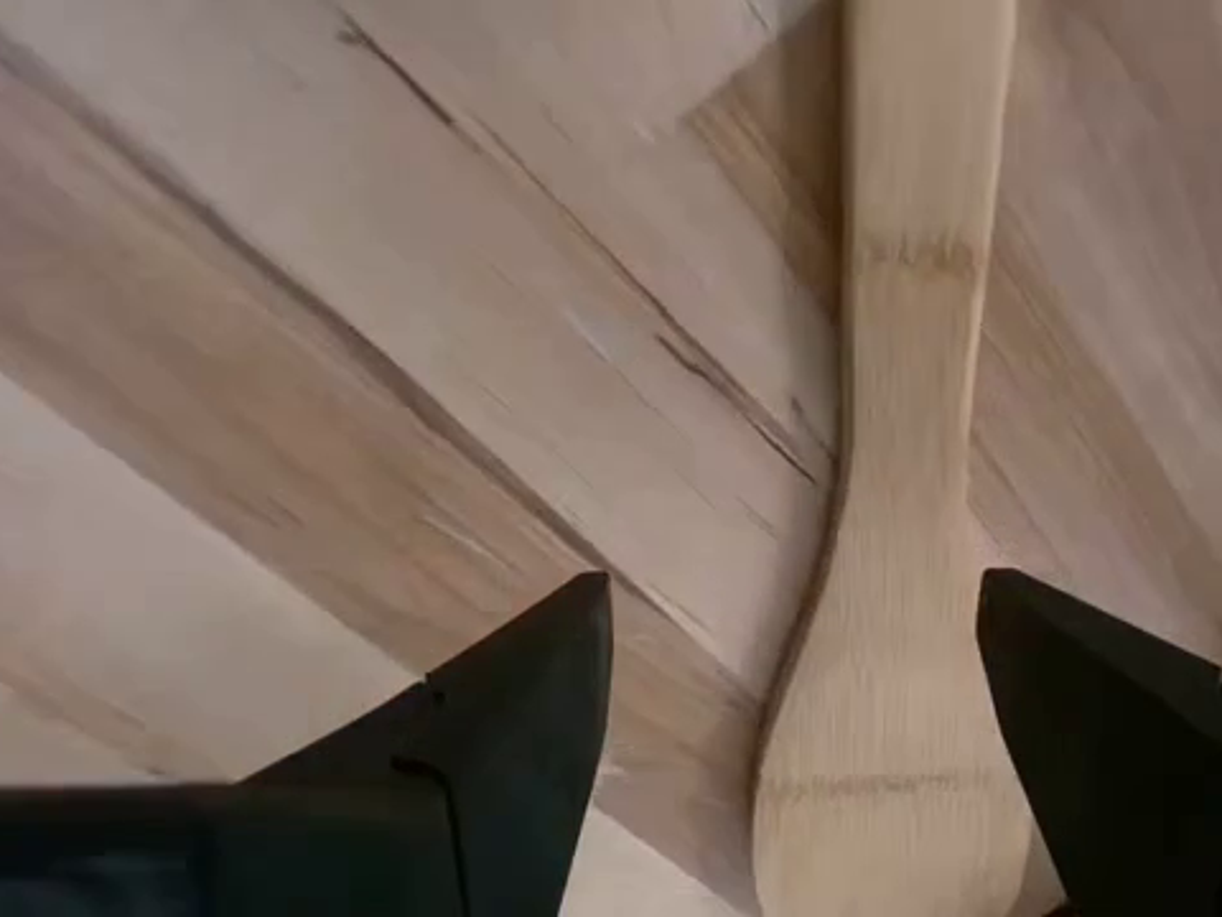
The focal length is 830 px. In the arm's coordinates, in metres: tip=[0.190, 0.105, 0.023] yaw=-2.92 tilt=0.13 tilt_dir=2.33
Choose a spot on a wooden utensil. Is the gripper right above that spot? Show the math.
Wooden utensil: pixel (894, 824)
Spot straight below the gripper: (776, 457)
Offset right in the image ≈ 0.029 m
Offset up in the image ≈ -0.092 m
Image right, in the arm's axes = (cos(yaw), sin(yaw)) = (cos(-2.92), sin(-2.92)) = (-0.976, -0.220)
Image up, in the arm's axes = (-sin(yaw), cos(yaw)) = (0.220, -0.976)
Move = offset right × image right + offset up × image up = 0.029 × (-0.976, -0.220) + (-0.092) × (0.220, -0.976) = (-0.049, 0.083) m
New position = tip + move = (0.190, 0.105) + (-0.049, 0.083) = (0.141, 0.188) m
Distance to move = √((-0.049)² + 0.083²) = 0.096 m
Lined up (within 0.02 m)? 0.096 ≥ 0.02, so no
